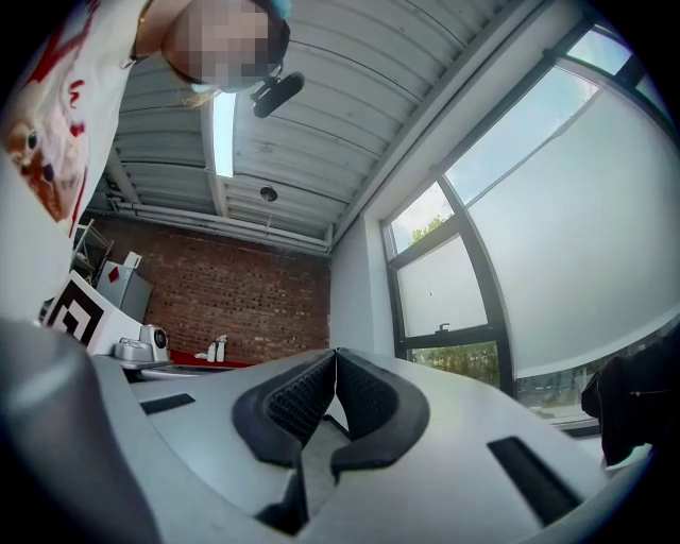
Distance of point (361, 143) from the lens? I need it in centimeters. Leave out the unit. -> 145
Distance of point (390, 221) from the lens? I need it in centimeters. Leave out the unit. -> 198
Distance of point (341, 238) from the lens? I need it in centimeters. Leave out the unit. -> 262
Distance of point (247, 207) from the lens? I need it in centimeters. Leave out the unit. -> 219
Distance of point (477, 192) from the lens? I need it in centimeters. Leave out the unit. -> 96
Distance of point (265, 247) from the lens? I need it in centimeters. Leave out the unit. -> 245
